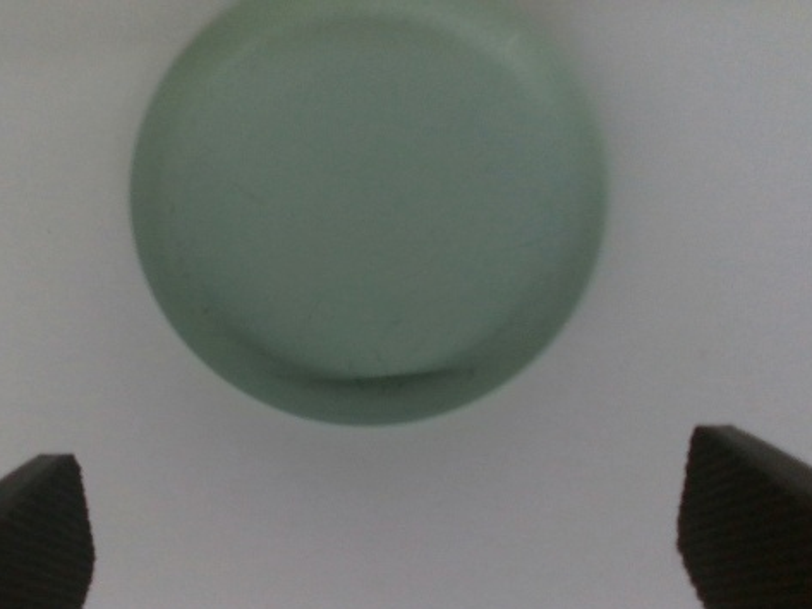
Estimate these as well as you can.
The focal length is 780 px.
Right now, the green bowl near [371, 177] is 21.8 cm from the gripper tips.
